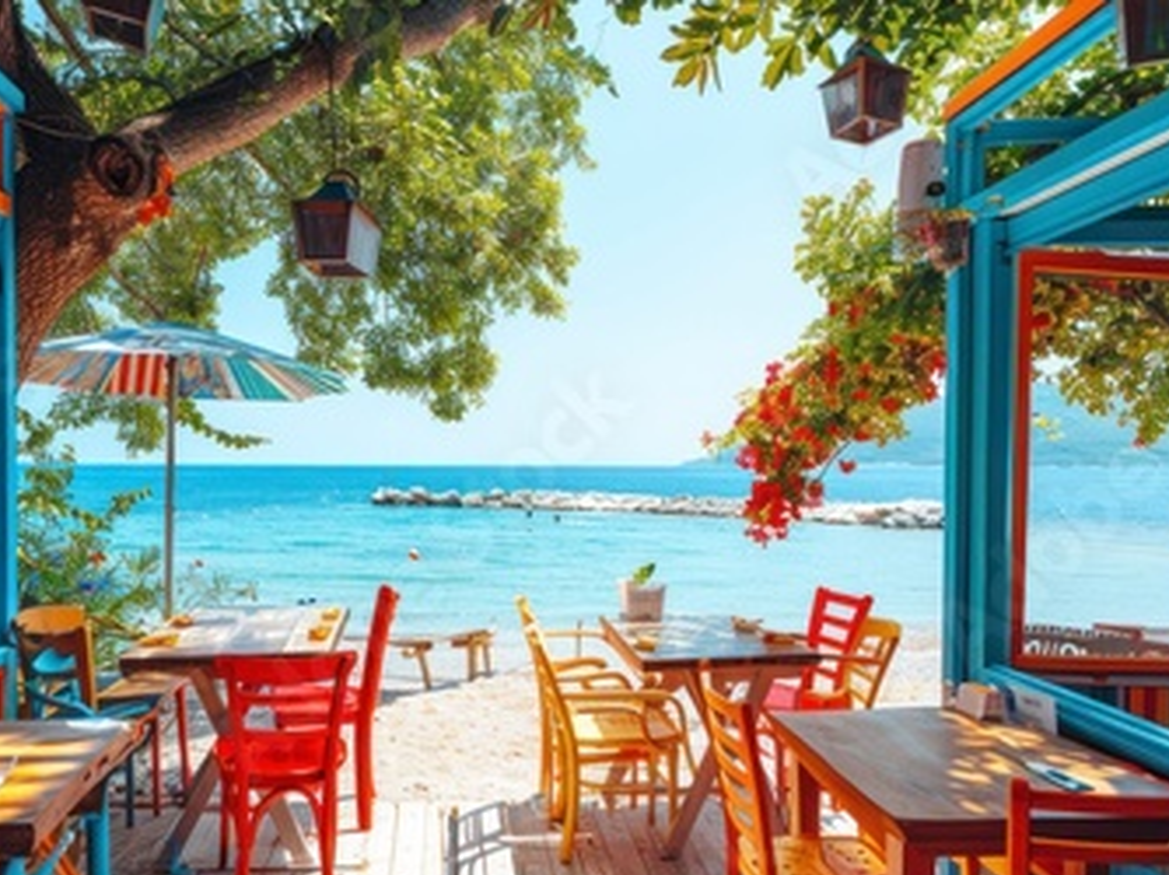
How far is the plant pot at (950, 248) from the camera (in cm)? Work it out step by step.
Endpoints: (947, 218), (947, 272)
True span ≈ 16.6 cm
Span in the image = 272 − 218 = 54 px
Focal length ≈ 1010 px
Depth = focal length × true span / span in the image = 1010 × 16.6 / 54 = 310.5 cm
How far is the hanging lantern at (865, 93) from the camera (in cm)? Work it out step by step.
Endpoints: (865, 41), (865, 145)
True span ≈ 33.7 cm
Span in the image = 145 − 41 = 104 px
Depth = focal length × true span / span in the image = 1010 × 33.7 / 104 = 327.3 cm
